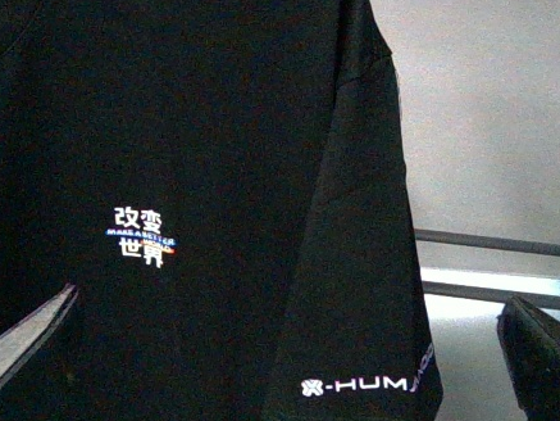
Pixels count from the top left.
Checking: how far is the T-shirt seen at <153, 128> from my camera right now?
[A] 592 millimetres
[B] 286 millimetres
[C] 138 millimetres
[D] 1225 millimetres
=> B
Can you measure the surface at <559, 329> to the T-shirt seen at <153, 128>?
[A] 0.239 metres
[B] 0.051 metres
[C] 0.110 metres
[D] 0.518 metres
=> A
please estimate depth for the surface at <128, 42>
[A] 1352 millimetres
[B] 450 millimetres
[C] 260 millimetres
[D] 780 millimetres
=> C
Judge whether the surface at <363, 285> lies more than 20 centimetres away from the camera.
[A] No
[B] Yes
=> B
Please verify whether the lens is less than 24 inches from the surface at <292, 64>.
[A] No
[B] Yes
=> B
